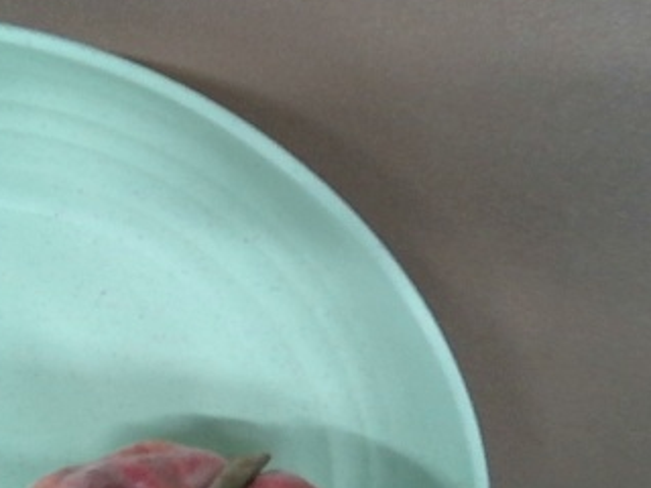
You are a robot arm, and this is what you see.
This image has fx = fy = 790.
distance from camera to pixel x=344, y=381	170mm.
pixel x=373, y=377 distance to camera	167mm.
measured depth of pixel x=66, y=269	163mm.
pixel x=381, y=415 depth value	170mm.
